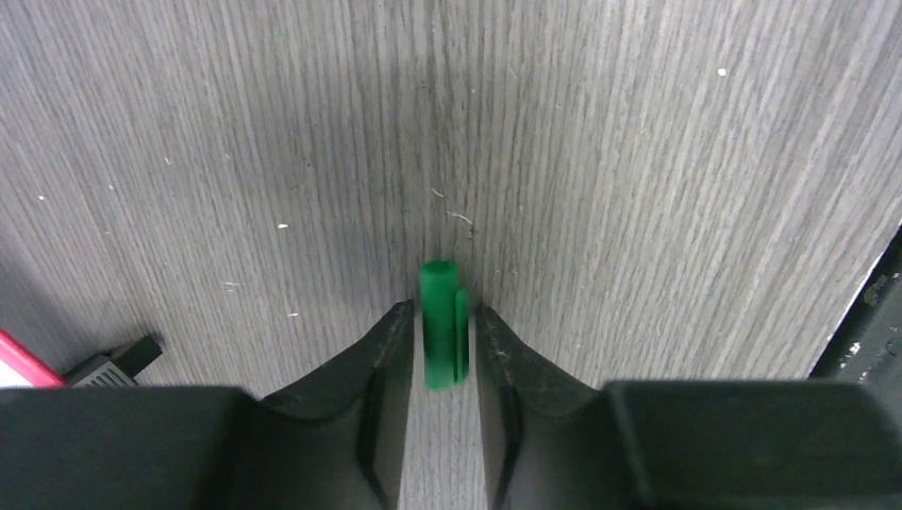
fingertips to the short green marker cap at (441, 324)	0.01 m
